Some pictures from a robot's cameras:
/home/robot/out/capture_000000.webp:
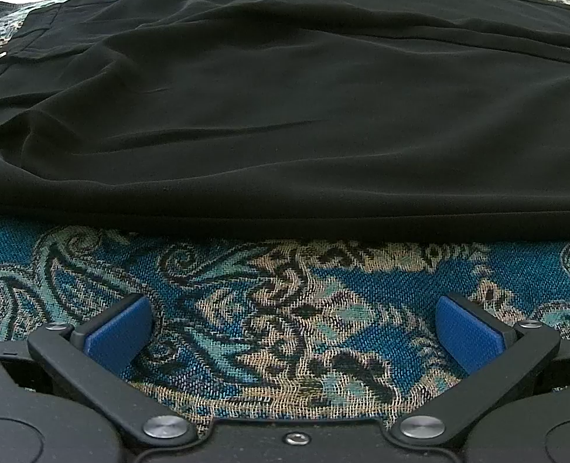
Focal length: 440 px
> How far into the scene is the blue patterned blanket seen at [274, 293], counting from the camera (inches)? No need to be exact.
around 6 inches
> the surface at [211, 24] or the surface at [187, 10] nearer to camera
the surface at [211, 24]
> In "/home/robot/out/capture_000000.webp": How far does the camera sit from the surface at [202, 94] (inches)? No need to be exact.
around 10 inches
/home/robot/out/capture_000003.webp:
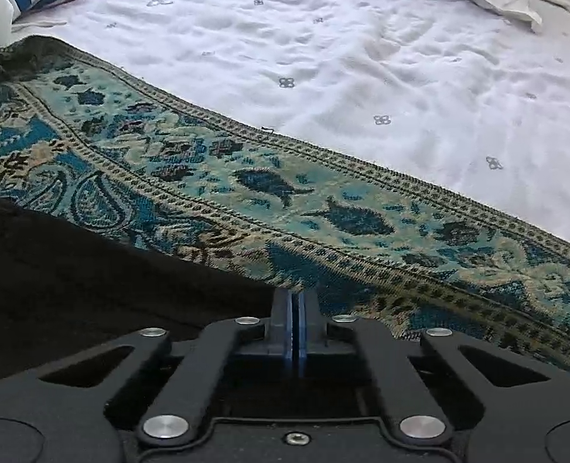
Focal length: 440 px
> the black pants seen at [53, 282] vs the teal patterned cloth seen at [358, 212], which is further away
the teal patterned cloth
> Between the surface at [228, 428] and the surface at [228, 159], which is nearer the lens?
the surface at [228, 428]
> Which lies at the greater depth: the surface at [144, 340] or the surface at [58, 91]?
the surface at [58, 91]
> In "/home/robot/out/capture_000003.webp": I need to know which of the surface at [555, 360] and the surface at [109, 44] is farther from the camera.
the surface at [109, 44]
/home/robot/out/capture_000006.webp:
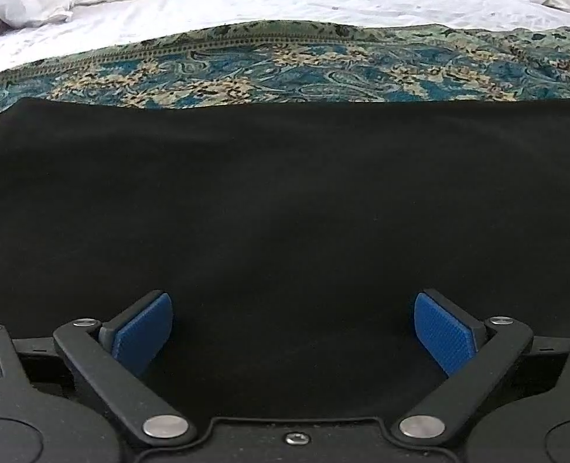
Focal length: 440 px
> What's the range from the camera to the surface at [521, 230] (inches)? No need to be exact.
around 7 inches
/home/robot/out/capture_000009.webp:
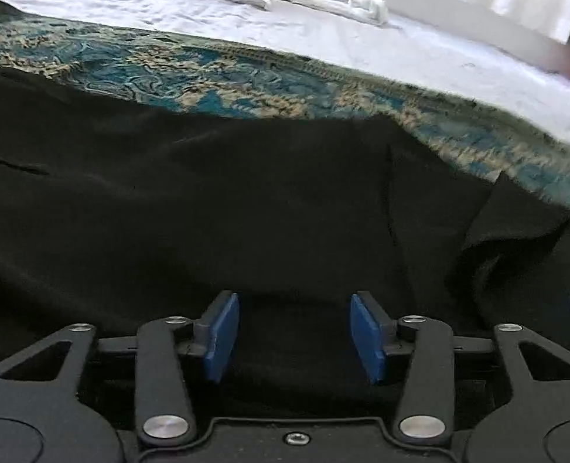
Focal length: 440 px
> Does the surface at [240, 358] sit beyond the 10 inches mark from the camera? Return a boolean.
false
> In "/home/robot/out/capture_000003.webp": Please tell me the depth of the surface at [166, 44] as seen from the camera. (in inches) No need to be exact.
around 14 inches
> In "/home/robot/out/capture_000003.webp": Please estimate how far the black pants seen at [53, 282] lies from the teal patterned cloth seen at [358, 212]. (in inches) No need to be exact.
around 5 inches
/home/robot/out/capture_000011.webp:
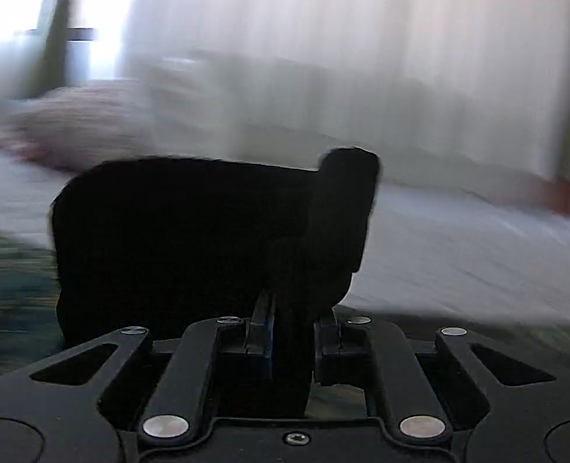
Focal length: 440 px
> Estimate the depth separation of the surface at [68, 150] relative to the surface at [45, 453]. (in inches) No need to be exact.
around 37 inches
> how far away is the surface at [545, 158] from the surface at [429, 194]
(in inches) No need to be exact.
around 25 inches
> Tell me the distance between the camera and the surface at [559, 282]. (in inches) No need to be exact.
around 29 inches
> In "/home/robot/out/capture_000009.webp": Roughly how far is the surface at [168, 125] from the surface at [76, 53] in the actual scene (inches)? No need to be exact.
around 10 inches
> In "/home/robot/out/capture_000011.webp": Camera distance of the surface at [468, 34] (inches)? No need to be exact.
around 58 inches
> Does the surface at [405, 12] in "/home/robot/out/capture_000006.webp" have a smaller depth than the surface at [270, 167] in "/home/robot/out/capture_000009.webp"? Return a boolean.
false
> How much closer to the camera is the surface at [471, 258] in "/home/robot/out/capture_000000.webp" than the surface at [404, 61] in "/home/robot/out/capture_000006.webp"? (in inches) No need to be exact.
10 inches
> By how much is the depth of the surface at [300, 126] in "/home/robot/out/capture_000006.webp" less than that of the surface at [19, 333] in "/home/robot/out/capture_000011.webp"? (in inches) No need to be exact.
4 inches
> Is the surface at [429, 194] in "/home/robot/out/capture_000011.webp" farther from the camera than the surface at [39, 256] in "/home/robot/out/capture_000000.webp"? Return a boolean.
true
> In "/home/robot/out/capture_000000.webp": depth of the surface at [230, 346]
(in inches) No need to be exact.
around 6 inches
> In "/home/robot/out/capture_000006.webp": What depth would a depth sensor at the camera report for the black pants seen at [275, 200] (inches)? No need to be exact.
around 8 inches
